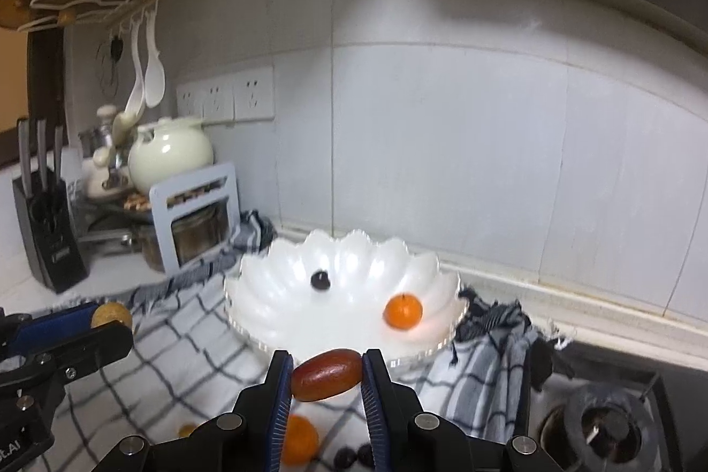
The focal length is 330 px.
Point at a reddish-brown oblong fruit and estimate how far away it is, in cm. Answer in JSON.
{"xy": [335, 371], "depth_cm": 11.3}
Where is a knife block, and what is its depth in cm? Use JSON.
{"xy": [49, 241], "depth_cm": 44.0}
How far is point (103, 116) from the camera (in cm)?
51.0
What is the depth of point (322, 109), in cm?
46.2
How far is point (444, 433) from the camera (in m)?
0.072
